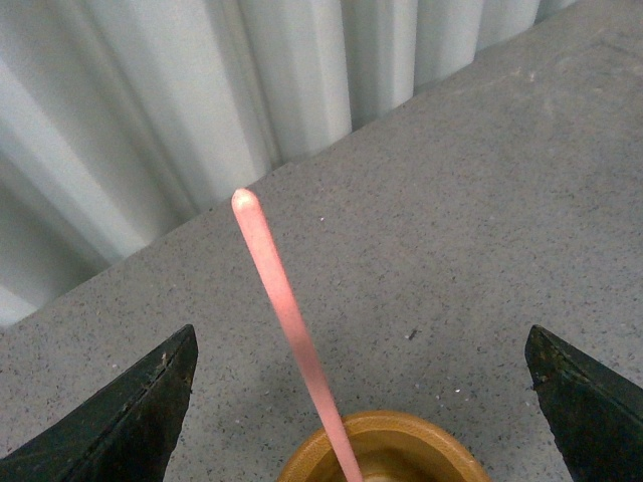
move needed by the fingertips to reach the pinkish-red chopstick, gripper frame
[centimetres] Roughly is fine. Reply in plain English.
Go 3 centimetres left, 2 centimetres up and 2 centimetres forward.

